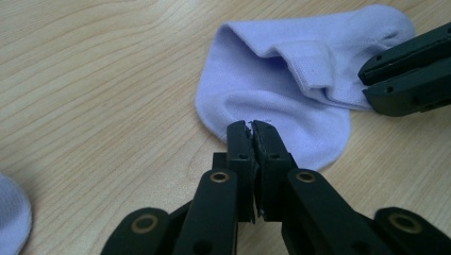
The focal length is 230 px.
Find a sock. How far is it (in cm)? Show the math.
Pixel: (279, 79)
Edges: (212, 42), (360, 92)
Size in the image = sqrt((360 - 212)^2 + (92 - 42)^2) = 156 px
Actual size: about 8.6 cm
Depth = focal length * actual size / size in the image = 230 * 8.6 / 156 = 12.7 cm
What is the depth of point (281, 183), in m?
0.073
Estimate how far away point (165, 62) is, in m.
0.132
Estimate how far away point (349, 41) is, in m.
0.127
